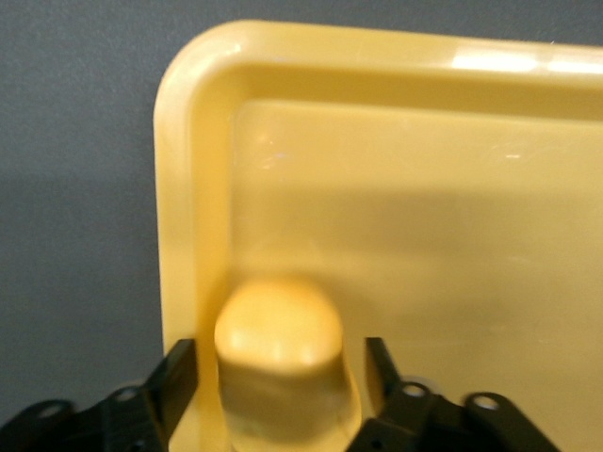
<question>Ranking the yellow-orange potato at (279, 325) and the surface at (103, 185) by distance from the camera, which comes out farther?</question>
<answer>The surface at (103, 185)</answer>
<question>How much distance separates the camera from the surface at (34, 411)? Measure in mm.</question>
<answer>101 millimetres</answer>
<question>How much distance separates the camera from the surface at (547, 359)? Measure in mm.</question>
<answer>202 millimetres</answer>
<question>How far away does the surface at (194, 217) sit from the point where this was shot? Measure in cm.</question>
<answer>14.6 centimetres</answer>
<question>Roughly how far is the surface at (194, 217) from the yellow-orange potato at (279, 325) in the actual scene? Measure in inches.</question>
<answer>2.1 inches</answer>
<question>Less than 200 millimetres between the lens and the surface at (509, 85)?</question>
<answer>Yes</answer>
